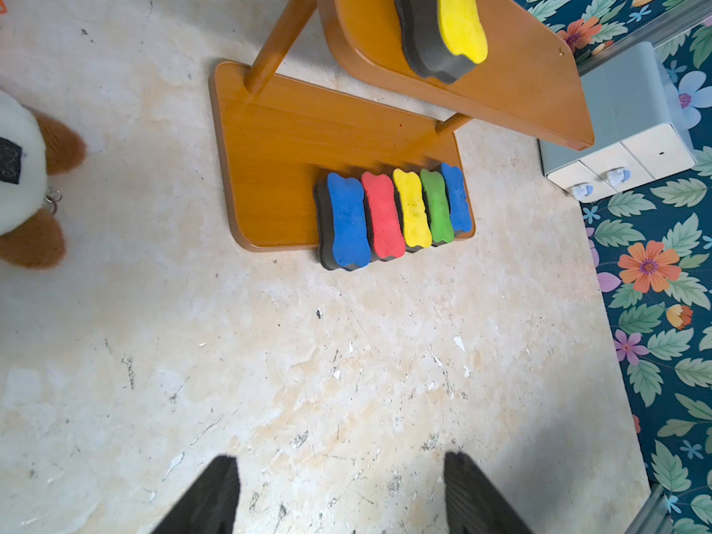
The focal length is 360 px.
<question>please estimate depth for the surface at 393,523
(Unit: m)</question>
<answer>0.282 metres or so.</answer>
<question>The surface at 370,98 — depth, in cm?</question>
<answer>37.5 centimetres.</answer>
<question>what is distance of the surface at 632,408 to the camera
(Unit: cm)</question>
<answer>It's roughly 70.1 centimetres from the lens.</answer>
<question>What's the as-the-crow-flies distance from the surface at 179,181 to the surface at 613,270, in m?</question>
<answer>Somewhere around 0.791 metres.</answer>
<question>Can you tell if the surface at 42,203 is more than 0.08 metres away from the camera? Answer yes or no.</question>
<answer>yes</answer>
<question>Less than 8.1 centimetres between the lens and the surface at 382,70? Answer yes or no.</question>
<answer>no</answer>
